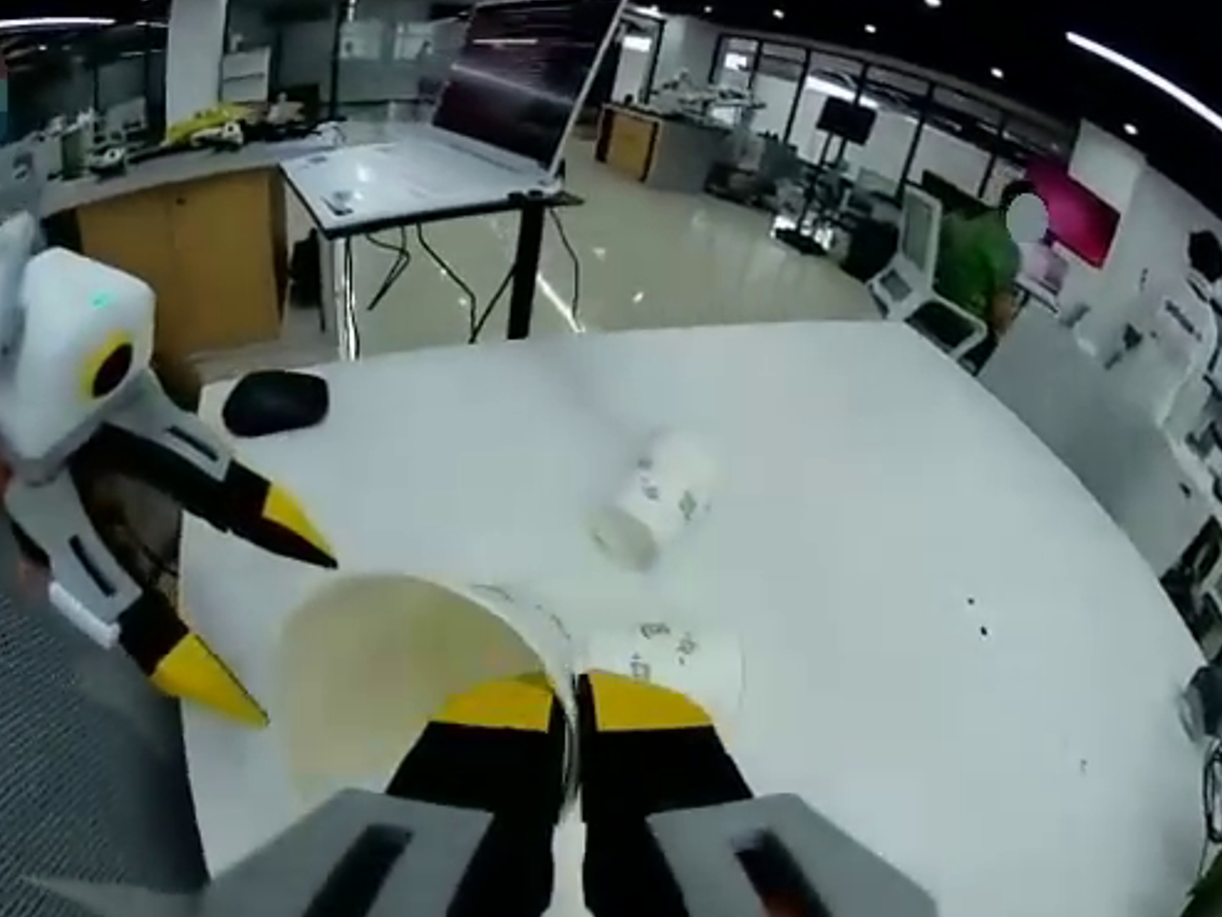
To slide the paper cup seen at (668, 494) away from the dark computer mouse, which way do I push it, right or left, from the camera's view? Right.
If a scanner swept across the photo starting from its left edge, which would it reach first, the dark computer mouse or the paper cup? The dark computer mouse.
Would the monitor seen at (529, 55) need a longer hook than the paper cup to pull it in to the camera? Yes.
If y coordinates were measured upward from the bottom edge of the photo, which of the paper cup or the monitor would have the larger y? The monitor.
